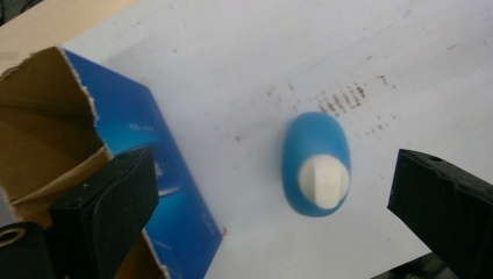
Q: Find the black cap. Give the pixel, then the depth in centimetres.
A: The camera can't see the black cap from here.
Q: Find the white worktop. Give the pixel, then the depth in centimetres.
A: column 244, row 57, 35.6 centimetres
